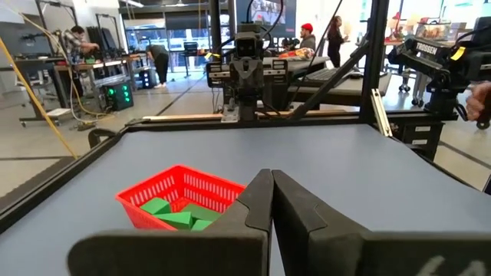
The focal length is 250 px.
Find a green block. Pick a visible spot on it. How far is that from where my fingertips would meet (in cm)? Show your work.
Where the fingertips would meet: at (270, 184), depth ≈ 11.0 cm
Green block: at (157, 206), depth ≈ 34.2 cm
Ahead = object depth − fingertip depth = 34.2 − 11.0 = 23.2 cm
Right of the fingertips ≈ -13.4 cm
Down from the fingertips ≈ 7.2 cm
Total distance = √(ahead² + right² + down²) = √(23.2² + (-13.4)² + 7.2²) = 27.7 cm
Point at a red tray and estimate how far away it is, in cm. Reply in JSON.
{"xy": [181, 185], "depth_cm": 40.3}
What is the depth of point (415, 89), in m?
3.994
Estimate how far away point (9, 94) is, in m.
4.056
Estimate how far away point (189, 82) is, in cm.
496.1
